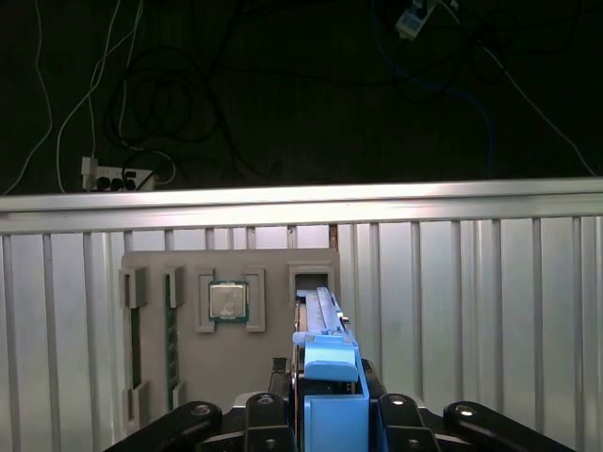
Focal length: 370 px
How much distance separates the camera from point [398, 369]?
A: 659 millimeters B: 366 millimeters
B

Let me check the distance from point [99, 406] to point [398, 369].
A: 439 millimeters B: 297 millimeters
B

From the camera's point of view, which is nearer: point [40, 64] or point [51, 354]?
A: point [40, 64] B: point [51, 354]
B

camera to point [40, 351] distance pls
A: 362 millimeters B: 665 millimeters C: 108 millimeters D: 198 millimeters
A

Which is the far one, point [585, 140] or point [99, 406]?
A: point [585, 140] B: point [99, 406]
A

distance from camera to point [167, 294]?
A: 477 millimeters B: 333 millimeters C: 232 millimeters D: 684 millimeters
B

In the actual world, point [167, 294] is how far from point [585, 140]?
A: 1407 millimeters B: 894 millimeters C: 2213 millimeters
A

